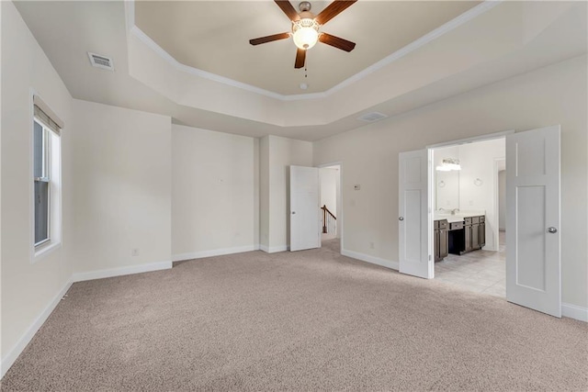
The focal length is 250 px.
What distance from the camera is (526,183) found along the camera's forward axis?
2.92m

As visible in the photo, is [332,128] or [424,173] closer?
[424,173]

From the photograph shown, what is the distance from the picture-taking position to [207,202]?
5.49m

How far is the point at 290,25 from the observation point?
2934 millimetres

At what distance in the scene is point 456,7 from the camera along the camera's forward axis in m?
2.66

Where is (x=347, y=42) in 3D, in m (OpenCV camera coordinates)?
(0.57, -1.63, 2.66)

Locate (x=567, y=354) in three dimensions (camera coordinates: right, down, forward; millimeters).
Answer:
(2254, 1311, 2064)

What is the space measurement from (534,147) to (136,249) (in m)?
5.82

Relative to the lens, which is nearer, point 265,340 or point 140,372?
point 140,372

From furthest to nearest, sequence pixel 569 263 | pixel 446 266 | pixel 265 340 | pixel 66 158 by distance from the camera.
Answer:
pixel 446 266 > pixel 66 158 > pixel 569 263 > pixel 265 340

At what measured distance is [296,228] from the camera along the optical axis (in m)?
6.04

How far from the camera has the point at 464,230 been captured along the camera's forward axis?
5.61 m

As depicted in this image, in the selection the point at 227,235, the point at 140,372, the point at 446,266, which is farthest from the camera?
the point at 227,235

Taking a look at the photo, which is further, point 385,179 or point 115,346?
point 385,179

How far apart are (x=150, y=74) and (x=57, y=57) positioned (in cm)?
92

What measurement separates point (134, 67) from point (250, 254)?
3985mm

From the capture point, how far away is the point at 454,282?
3846 mm

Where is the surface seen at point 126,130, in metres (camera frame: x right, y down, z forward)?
(-2.83, -1.10, 4.22)

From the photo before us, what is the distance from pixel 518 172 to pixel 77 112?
618 centimetres

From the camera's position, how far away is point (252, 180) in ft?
20.2

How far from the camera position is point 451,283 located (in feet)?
12.5

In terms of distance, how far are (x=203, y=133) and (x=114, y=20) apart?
3.25 m

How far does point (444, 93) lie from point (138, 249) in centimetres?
542
